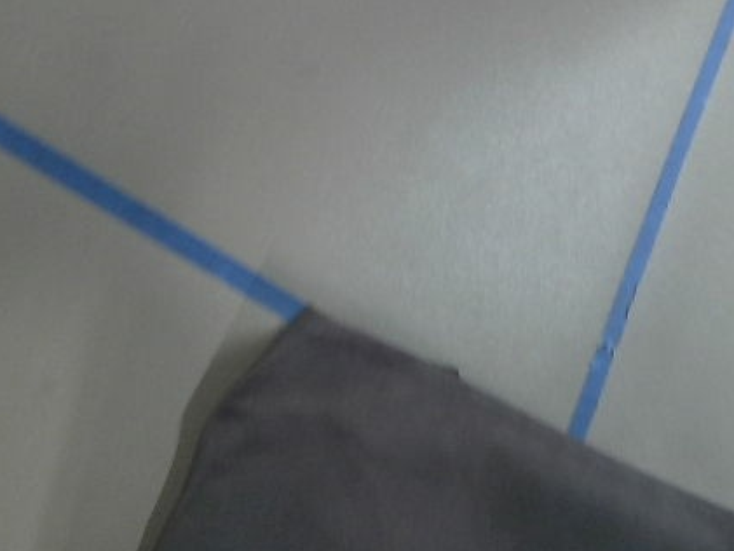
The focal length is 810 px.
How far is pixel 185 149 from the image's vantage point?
1.011 feet

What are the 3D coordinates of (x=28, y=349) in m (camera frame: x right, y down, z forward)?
(-0.115, 0.025, 0.276)

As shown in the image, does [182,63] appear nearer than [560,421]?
Yes

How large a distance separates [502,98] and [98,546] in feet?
0.814

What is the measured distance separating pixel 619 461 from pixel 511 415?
0.059 metres

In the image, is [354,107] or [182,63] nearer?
[182,63]

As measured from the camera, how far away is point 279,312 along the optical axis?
1.020ft

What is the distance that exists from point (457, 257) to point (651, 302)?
0.339 ft

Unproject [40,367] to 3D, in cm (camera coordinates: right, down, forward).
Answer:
(-11.1, 3.1, 27.6)

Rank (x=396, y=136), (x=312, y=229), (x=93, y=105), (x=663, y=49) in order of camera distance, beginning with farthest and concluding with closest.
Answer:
1. (x=663, y=49)
2. (x=396, y=136)
3. (x=312, y=229)
4. (x=93, y=105)

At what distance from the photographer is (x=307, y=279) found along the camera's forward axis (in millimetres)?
318

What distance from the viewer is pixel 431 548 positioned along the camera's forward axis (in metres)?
0.317

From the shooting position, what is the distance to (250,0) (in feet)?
1.082

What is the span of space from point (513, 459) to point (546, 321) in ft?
0.205

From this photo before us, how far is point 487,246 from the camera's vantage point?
1.152 feet

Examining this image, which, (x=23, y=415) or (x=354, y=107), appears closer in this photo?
(x=23, y=415)

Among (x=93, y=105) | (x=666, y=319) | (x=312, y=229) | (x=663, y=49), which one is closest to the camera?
(x=93, y=105)

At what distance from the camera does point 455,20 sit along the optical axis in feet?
1.197

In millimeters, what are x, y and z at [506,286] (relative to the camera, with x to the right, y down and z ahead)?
(61, 5, 352)

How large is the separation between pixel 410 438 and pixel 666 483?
5.13 inches

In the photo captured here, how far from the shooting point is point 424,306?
33.5 cm

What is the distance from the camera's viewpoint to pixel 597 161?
15.03 inches

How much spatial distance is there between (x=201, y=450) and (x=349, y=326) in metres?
0.074
